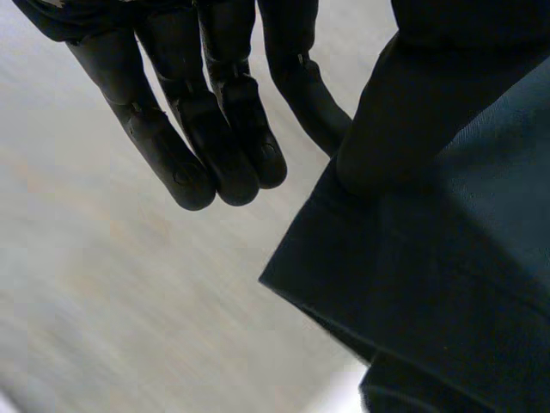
Q: What's the depth of the spot at (270,217) in this frame? A rough figure will do. Reply in plain English.
A: It's about 22in away.
Q: Kindly provide the distance between the spot at (81,349) and the spot at (270,217). A rough figure will do. Reply in plain English.
A: 15in or so.
Q: What's the z-distance of the spot at (81,349) from the camera? A rough figure will do. Reply in plain English.
A: Somewhere near 21in.
Q: what depth is the spot at (60,342) at
A rough figure will do. Reply in plain English.
A: Approximately 21in.
Q: camera to the spot at (72,316) distance pls
A rough figure will do. Reply in plain English.
A: About 21in.
Q: Range to the spot at (19,183)? A rough figure will do. Reply in plain English.
A: Around 21in.
